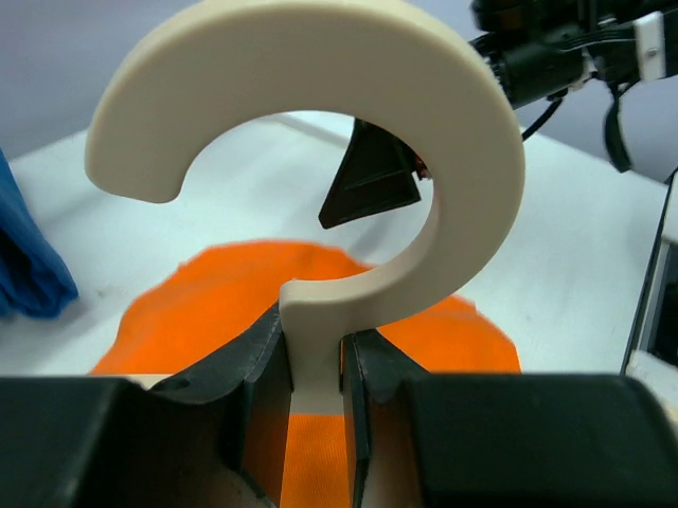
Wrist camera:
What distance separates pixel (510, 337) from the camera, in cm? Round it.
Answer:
41
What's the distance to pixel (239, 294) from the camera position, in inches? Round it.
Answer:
15
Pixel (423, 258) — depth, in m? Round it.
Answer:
0.09
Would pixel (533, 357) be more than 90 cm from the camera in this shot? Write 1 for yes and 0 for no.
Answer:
0
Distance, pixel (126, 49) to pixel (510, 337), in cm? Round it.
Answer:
64
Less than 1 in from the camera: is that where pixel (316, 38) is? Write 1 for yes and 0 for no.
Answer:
0
